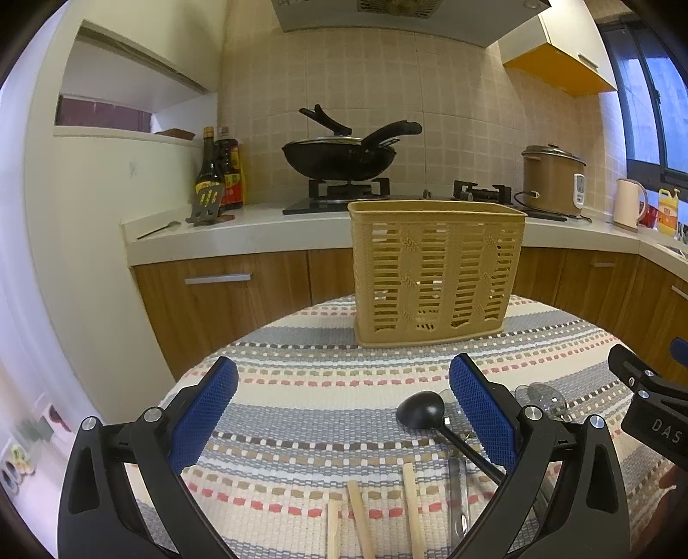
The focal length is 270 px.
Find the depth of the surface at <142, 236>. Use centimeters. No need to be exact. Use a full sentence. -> Looking through the camera, the surface at <142, 236> is about 45 cm away.
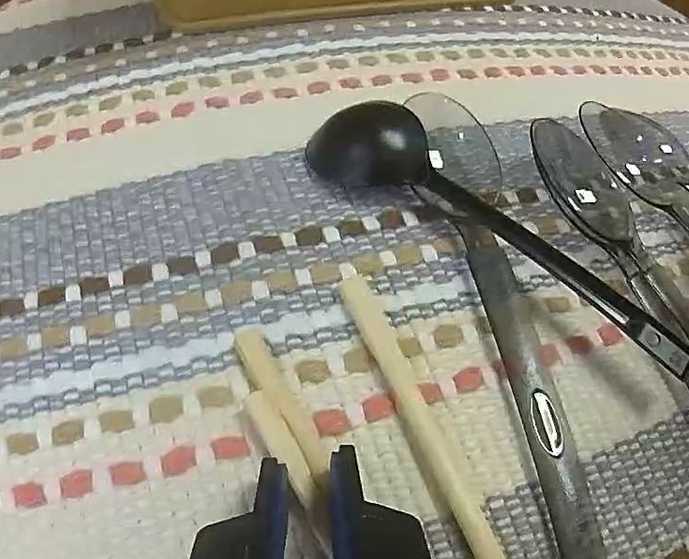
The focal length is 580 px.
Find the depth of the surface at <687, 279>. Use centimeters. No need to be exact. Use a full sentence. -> Looking through the camera, the surface at <687, 279> is about 18 cm away.
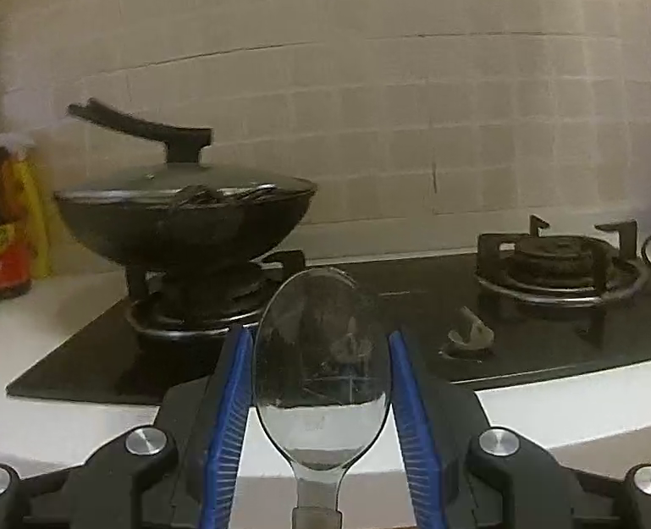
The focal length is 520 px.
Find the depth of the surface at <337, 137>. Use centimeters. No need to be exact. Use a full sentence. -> Looking through the camera, the surface at <337, 137> is about 84 cm away.
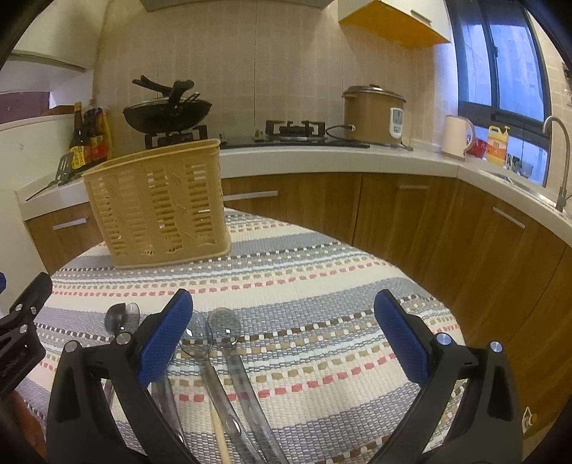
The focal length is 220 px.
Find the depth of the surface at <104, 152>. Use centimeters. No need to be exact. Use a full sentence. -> Looking through the camera, the surface at <104, 152> is about 65 cm away.
